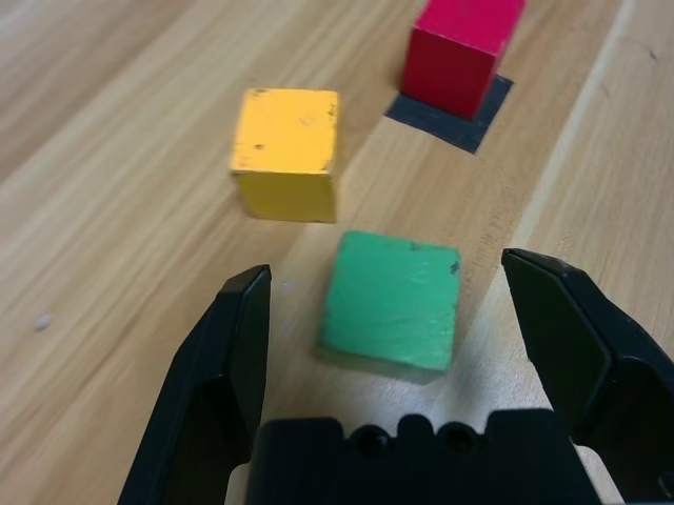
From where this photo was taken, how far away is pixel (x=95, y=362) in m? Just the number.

0.154

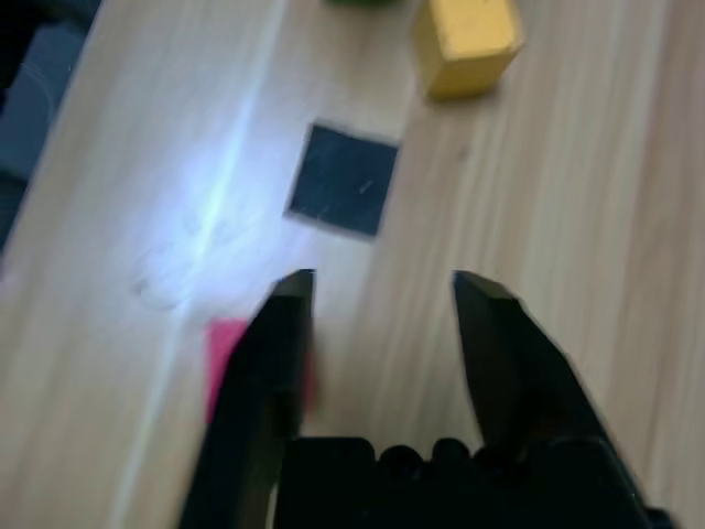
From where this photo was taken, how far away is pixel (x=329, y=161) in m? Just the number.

0.218

